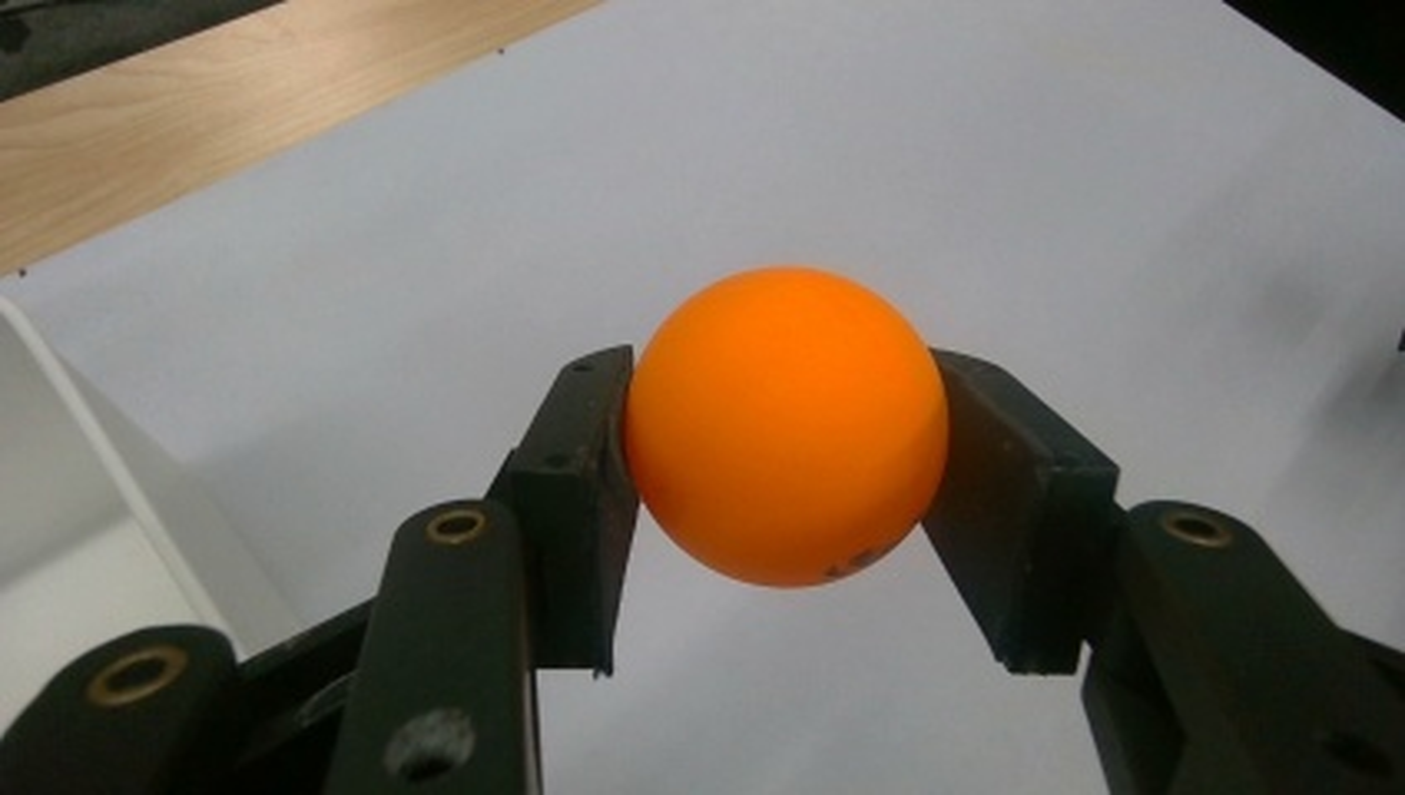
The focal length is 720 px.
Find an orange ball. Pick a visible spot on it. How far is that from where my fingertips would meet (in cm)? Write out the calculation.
Where the fingertips would meet: at (767, 410), depth: about 11.2 cm
Orange ball: at (786, 395), depth: about 8.4 cm
Ahead = object depth - fingertip depth = 8.4 - 11.2 = -2.8 cm
Right of the fingertips: about 0.0 cm
Down from the fingertips: about -0.2 cm
Total distance = sqrt(ahead^2 + right^2 + down^2) = sqrt((-2.8)^2 + 0.0^2 + (-0.2)^2) = 2.8 cm
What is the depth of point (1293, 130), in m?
0.399
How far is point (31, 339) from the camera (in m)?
0.144
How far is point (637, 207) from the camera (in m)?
0.307
